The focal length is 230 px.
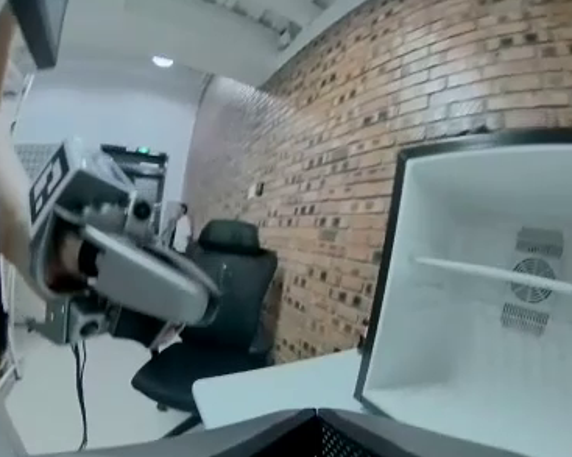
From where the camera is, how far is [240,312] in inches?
45.99

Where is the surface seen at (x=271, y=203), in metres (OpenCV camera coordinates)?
(-0.092, -0.163, 1.560)

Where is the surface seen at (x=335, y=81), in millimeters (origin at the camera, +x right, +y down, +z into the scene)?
(236, -780, 1171)

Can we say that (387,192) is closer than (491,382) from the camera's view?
No

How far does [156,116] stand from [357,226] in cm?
646.1

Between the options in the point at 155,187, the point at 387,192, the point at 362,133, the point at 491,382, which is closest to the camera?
the point at 491,382

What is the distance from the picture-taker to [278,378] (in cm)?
45.3

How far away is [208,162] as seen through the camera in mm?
3666

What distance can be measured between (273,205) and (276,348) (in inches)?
35.37

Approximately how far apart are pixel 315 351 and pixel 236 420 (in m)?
0.75

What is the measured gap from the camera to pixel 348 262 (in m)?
0.90

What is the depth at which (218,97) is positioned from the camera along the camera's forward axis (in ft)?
12.96

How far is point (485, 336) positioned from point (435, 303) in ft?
0.41

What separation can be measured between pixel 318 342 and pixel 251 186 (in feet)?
4.39

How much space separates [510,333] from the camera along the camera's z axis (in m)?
0.29

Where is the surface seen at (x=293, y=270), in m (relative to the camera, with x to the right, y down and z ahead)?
(0.039, 0.221, 1.229)

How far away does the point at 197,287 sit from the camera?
13.6 centimetres

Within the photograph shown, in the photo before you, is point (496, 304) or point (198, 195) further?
point (198, 195)

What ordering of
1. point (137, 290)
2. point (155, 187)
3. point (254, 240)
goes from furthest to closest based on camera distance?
point (155, 187)
point (254, 240)
point (137, 290)

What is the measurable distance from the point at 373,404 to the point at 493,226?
16.70 inches

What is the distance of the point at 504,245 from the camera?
1.122 ft

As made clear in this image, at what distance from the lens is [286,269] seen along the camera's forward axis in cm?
129.9

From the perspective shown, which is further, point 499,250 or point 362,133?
point 362,133
